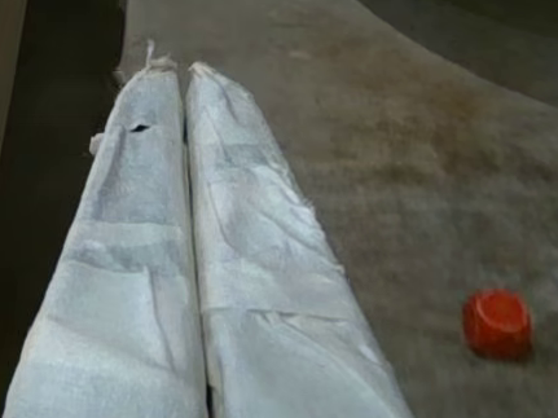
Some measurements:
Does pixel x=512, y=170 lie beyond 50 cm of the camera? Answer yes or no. yes
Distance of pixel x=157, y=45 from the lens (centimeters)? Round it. 114 cm
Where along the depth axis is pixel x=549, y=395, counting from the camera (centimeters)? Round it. 90 cm
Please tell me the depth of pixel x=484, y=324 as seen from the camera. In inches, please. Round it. 35 in
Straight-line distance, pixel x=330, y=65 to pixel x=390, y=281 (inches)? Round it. 14 in
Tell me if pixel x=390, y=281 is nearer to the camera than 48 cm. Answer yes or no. no
